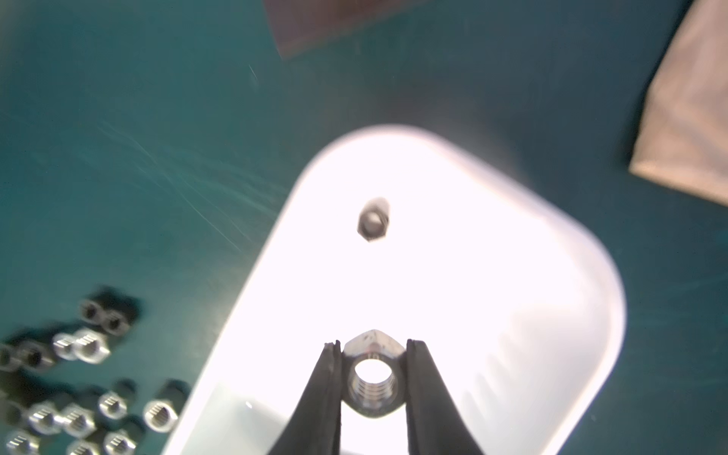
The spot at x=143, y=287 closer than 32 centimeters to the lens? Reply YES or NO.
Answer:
YES.
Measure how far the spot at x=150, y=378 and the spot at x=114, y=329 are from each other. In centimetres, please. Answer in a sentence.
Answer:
A straight line from the spot at x=150, y=378 to the spot at x=114, y=329 would be 4.5 centimeters long.
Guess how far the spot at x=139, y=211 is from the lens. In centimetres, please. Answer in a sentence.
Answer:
Measured from the camera, the spot at x=139, y=211 is 18.8 centimeters away.
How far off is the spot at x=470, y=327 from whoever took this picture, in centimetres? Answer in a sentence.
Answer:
The distance from the camera to the spot at x=470, y=327 is 18.4 centimeters.
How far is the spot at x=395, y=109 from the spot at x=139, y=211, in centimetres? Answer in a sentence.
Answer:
The straight-line distance between the spot at x=395, y=109 and the spot at x=139, y=211 is 19.8 centimeters.
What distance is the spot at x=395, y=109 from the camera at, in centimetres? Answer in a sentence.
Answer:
The camera is separated from the spot at x=395, y=109 by 17.5 centimeters.
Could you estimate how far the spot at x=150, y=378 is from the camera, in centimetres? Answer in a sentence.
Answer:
Relative to the camera, the spot at x=150, y=378 sits at a depth of 19.9 centimeters.
